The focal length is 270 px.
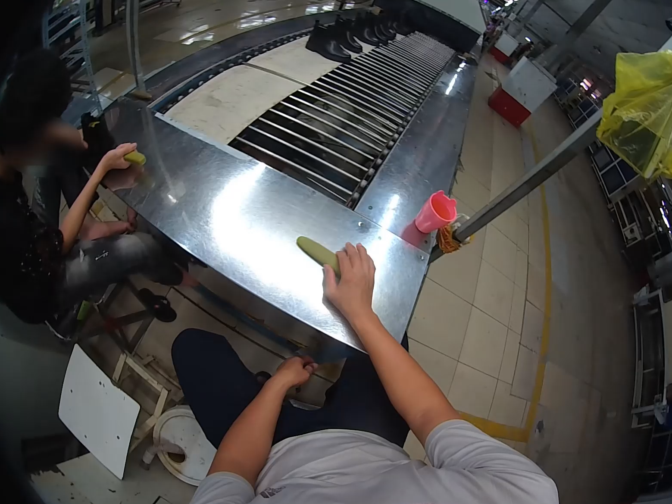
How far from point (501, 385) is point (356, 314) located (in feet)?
5.16

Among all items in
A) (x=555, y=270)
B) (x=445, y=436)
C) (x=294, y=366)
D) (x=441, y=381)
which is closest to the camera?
(x=445, y=436)

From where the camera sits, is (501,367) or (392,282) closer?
(392,282)

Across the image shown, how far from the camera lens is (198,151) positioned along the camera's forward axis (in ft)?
2.05

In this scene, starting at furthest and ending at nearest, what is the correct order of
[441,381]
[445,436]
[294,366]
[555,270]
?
[555,270], [441,381], [294,366], [445,436]

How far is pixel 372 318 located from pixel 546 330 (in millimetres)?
2064

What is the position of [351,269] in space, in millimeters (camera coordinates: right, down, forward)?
(31, 35, 519)

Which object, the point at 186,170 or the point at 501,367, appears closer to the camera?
the point at 186,170

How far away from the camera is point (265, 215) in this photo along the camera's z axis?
1.969 ft

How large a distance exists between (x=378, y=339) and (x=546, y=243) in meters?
2.59

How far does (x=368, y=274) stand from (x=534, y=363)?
1.88 meters

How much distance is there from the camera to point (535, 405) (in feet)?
4.41

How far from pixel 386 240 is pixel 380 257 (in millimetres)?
48

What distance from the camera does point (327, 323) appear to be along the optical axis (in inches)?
20.61

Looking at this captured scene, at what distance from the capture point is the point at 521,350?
149.8cm

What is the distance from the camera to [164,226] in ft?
1.70

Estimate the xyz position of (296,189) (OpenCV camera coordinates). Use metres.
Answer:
(-0.100, -0.153, 0.637)

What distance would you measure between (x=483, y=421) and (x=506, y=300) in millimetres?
899

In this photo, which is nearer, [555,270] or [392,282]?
[392,282]

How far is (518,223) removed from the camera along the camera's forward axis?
6.576ft

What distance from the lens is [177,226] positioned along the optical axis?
1.717 feet

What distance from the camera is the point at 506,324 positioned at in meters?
1.55

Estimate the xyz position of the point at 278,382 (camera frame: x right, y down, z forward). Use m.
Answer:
(-0.128, 0.274, 0.505)
